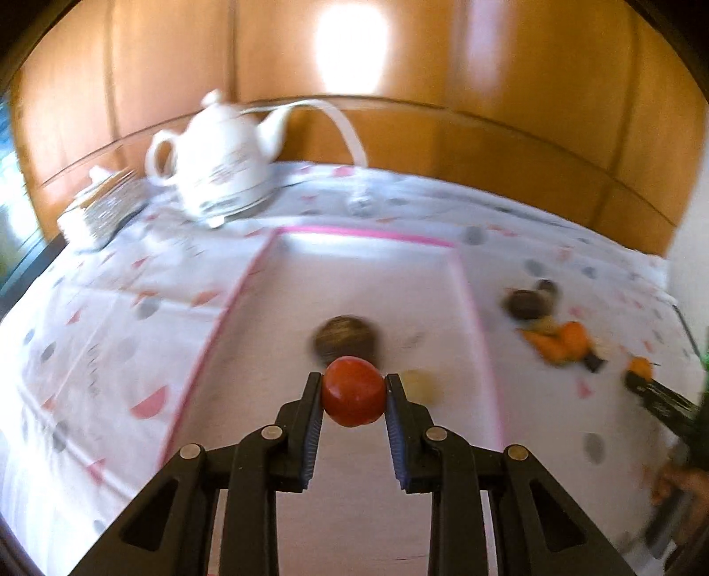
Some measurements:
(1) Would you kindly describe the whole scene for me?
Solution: A black gripper holds a round red item above a white, pink-rimmed tray that has a dark round item and a pale round item in it. The table has a light cloth with a scattered pattern, with a white kettle and a tissue box towards the back left and a group of orange and dark items on the right. A curved wooden panel stands behind the table, and part of another gripper is visible at the right edge.
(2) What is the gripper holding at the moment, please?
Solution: The gripper is holding a shiny, round red tomato between its two black jaws.
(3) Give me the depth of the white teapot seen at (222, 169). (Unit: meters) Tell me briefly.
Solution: About 0.287m.
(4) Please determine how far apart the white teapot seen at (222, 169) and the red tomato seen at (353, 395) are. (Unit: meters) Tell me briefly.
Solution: Somewhere around 0.326m.
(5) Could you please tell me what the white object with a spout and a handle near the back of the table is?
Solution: It is a white teapot or kettle with a delicate pattern on its side.
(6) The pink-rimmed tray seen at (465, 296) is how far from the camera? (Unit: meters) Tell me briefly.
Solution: About 0.213m.
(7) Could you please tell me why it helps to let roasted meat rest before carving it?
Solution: Resting lets the juices settle back into the meat, so less is lost when it is carved.
